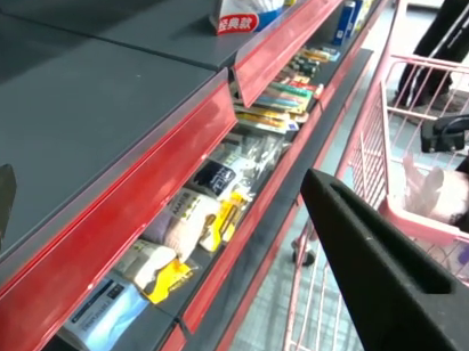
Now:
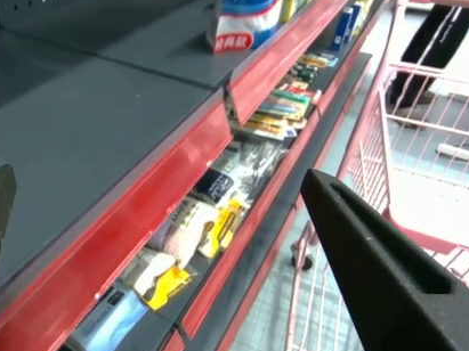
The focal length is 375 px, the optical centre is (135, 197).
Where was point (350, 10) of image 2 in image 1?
[353, 4]
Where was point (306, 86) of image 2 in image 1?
[308, 80]
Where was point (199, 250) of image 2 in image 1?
[200, 243]
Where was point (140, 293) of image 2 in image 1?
[141, 287]
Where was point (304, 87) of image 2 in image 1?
[305, 81]
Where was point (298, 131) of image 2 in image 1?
[300, 125]
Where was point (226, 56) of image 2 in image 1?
[230, 37]
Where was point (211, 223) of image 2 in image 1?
[213, 216]
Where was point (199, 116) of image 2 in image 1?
[201, 97]
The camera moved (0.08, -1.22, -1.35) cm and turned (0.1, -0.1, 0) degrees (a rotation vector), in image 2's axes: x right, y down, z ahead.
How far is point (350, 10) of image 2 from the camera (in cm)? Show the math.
Same point in image 1: (353, 4)
Lens distortion: small
Without the rotation = (353, 4) rotated by (-0.1, 0.1, 0) degrees = (354, 5)
Shift in y = 5 - 10 = -5 px, too small to triangulate
Estimated depth ≈ 121.6 cm
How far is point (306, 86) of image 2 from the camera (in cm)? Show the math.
Same point in image 1: (308, 80)
Lens distortion: small
Without the rotation = (308, 80) rotated by (-0.1, 0.1, 0) degrees = (309, 81)
Shift in y = 81 - 86 = -5 px, too small to triangulate
Estimated depth ≈ 112.8 cm
